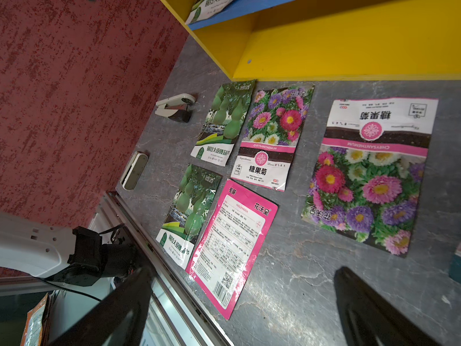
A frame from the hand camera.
Query: To line up with the seed bag located at (362, 197), should the gripper sidestep left or right?
Result: right
Query: Horizontal direction for moving the pink-flowered packet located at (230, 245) to the seed bag located at (362, 197)? (left/right)
Result: right
